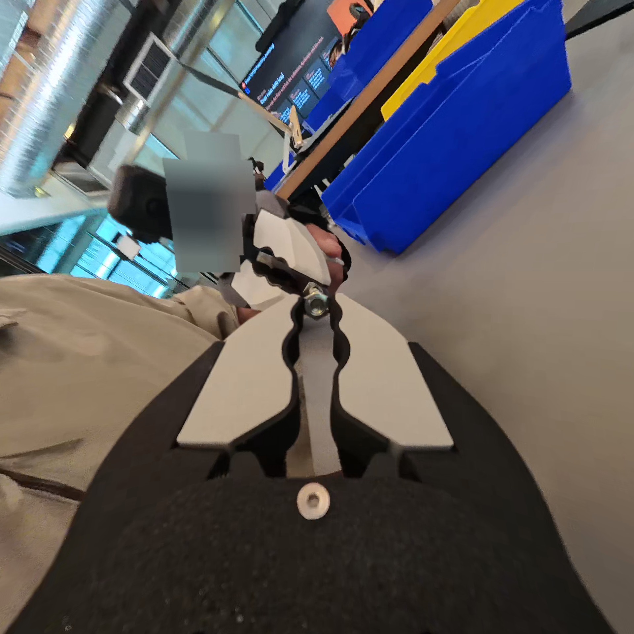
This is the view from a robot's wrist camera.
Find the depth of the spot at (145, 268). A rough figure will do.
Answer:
443 cm.
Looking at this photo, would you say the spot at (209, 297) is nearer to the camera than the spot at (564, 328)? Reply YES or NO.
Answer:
NO.
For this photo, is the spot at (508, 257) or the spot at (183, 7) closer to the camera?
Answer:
The spot at (508, 257).
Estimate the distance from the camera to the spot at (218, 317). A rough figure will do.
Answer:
43 cm.
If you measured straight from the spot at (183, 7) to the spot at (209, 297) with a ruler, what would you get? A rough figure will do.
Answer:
468 cm.
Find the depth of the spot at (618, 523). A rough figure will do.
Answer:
11 cm.
